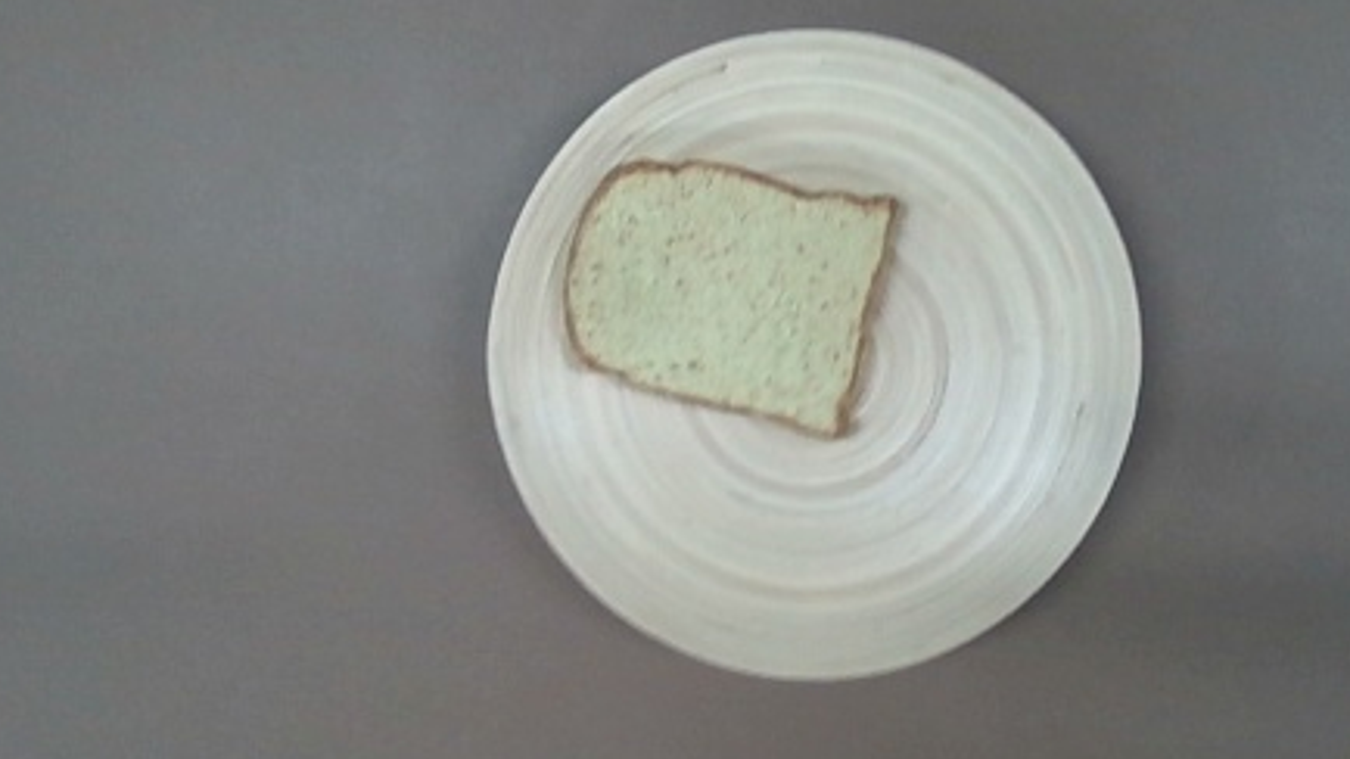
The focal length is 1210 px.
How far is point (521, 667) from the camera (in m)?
0.639
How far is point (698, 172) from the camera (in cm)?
55.5
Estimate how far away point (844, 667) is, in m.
0.598
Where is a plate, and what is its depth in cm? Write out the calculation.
Pixel: (776, 552)
Opposite edges: (489, 356), (1140, 356)
Apparent size = 1140 - 489 = 651 px
Actual size ≈ 30.7 cm
Distance = focal length * actual size / apparent size = 1210 * 30.7 / 651 = 57.1 cm
